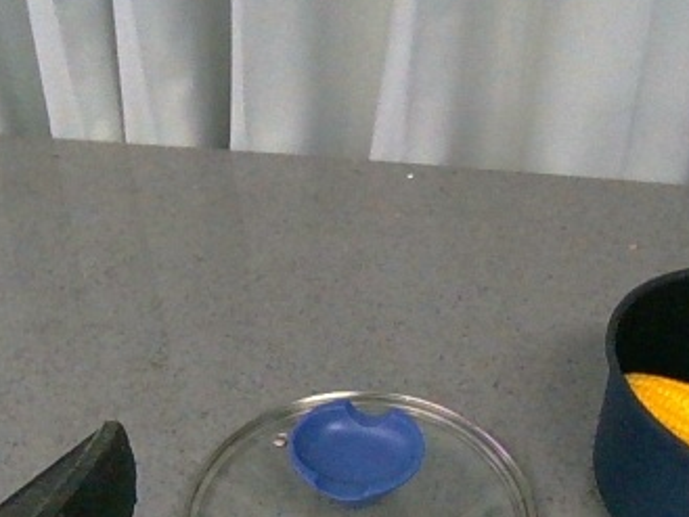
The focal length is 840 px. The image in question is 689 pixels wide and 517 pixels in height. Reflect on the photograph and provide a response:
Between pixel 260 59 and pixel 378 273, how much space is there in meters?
0.237

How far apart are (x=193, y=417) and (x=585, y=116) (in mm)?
426

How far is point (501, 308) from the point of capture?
0.555 m

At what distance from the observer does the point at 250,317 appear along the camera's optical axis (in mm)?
549

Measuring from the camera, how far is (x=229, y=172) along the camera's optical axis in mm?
747

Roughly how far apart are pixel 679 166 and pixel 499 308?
0.271m

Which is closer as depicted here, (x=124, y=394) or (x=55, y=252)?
(x=124, y=394)

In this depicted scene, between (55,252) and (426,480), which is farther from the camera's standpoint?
(55,252)

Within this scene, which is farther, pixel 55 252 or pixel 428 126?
pixel 428 126

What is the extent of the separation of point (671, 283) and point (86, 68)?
546 mm

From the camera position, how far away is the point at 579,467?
0.427 metres

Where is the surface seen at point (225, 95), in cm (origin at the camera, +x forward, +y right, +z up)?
(77.7, -10.9, 14.9)

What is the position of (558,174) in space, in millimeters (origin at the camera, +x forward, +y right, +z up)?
(737, 190, 74)

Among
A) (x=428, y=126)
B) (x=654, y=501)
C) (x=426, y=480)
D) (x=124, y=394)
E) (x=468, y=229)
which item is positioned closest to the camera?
(x=654, y=501)

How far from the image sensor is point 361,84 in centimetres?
74.1

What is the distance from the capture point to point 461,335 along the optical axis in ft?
1.737

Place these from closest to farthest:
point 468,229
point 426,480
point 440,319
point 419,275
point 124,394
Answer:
1. point 426,480
2. point 124,394
3. point 440,319
4. point 419,275
5. point 468,229

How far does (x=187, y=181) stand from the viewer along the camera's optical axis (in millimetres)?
736

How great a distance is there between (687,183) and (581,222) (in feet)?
0.459

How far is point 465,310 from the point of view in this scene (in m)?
0.553

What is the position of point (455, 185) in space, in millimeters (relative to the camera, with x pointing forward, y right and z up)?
(721, 96, 63)

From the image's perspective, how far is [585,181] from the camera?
0.728m

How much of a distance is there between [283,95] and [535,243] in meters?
0.261
